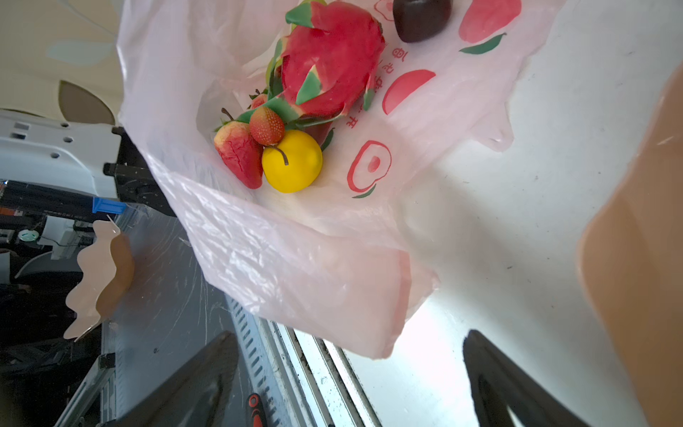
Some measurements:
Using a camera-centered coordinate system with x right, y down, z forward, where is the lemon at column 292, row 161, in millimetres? (-56, -50, 259)
